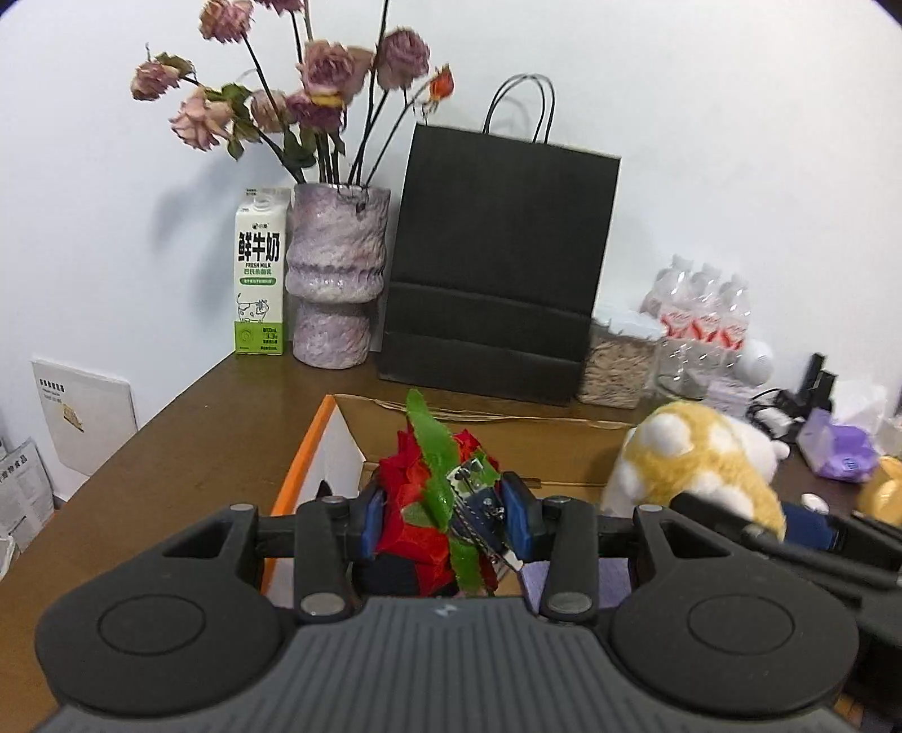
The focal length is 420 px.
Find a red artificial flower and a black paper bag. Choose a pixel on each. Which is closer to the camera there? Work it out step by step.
Red artificial flower: pixel (420, 507), depth ~ 12.6 cm
Black paper bag: pixel (496, 259), depth ~ 49.9 cm
Compare the depths: 12.6 < 49.9
Closer: red artificial flower
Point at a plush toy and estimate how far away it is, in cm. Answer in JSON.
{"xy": [699, 456], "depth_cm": 16.1}
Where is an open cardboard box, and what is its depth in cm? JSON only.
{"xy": [508, 437], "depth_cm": 36.4}
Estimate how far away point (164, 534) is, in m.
0.251
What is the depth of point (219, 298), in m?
0.646
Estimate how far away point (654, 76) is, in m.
0.470
